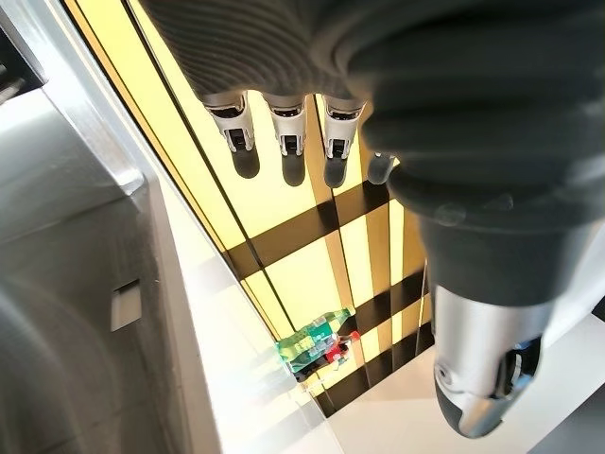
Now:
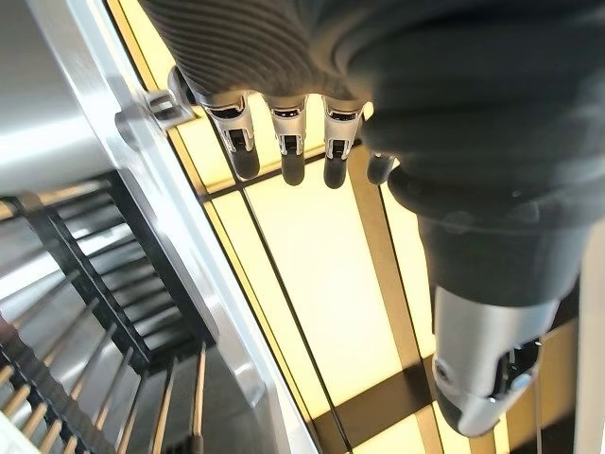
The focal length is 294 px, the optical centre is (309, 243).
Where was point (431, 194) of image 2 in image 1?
on the gripper
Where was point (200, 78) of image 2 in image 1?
on the gripper
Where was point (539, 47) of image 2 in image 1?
on the gripper
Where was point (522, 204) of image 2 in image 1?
on the gripper
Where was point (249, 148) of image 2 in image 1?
on the gripper
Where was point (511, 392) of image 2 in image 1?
on the gripper
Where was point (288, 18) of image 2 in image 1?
on the gripper
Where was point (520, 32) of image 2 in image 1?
on the gripper
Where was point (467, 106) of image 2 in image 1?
on the gripper
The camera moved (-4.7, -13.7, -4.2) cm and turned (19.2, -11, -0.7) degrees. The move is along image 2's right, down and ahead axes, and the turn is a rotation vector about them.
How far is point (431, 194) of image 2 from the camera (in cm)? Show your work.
Match in image 1: it moves with the camera, so can't triangulate
Depth by eye ≈ 6.4 cm
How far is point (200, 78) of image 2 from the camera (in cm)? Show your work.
Match in image 1: it moves with the camera, so can't triangulate
Depth by eye ≈ 9.1 cm
